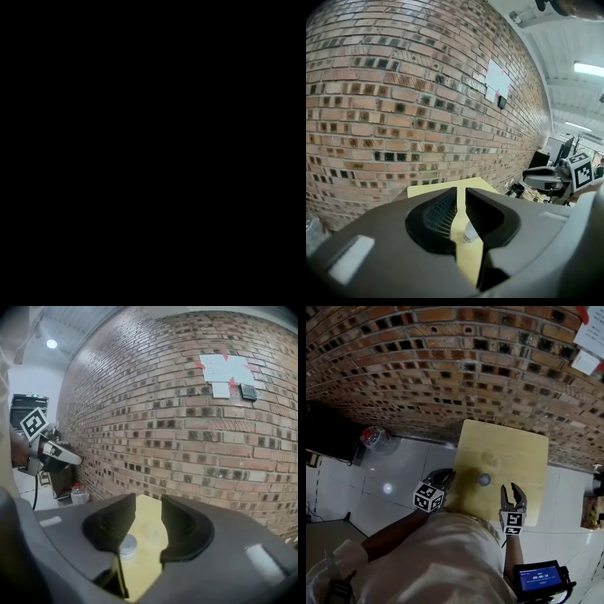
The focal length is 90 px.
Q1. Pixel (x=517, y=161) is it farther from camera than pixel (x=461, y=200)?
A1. yes

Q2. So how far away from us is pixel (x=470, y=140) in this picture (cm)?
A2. 59.6 centimetres

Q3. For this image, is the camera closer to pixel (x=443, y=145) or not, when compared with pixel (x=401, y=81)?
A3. no

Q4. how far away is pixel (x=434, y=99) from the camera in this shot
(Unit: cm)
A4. 39.4 centimetres

